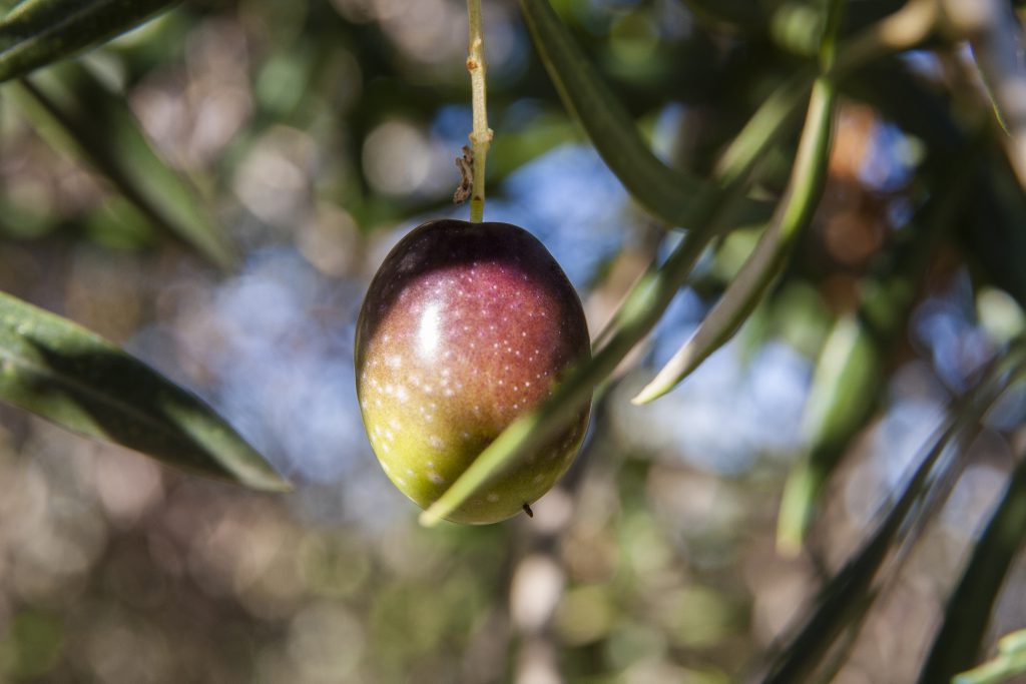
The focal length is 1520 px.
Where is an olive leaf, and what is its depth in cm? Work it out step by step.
Position in the image: (764, 248)
Opposite edges: (647, 402), (836, 88)
Apparent size = sqrt((836 - 647)^2 + (402 - 88)^2) = 366 px
True size ≈ 2.8 cm
Depth = focal length * true size / apparent size = 1520 * 2.8 / 366 = 11.6 cm
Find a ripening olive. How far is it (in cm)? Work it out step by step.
Position in the image: (466, 360)
Opposite edges: (458, 520), (472, 224)
Apparent size = sqrt((472 - 458)^2 + (520 - 224)^2) = 296 px
True size ≈ 2.2 cm
Depth = focal length * true size / apparent size = 1520 * 2.2 / 296 = 11.3 cm
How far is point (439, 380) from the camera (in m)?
0.114
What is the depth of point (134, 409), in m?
0.125
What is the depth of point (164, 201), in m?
0.166
